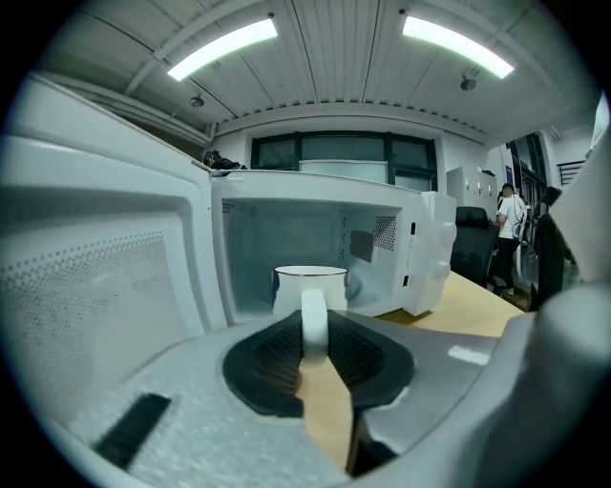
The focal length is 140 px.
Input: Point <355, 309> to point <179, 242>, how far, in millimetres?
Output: 265 millimetres
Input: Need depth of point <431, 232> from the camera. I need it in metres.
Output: 0.212 metres
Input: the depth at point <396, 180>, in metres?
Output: 2.214 metres
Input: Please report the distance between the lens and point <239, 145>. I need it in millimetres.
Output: 2275 millimetres
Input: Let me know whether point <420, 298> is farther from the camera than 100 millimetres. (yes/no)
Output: Yes
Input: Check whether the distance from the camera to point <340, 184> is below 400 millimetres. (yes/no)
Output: Yes
